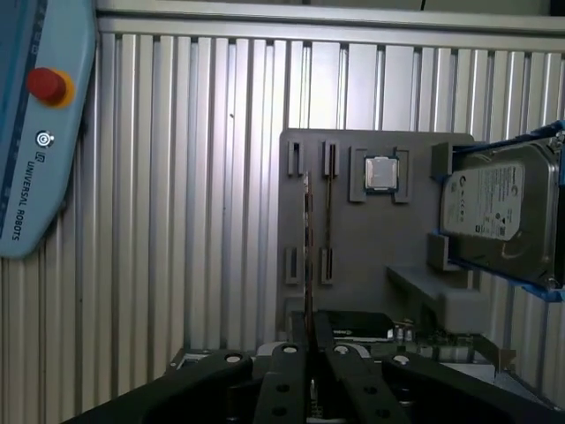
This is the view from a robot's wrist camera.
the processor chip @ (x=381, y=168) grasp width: 3.3 centimeters
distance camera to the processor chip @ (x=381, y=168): 35.2 centimeters
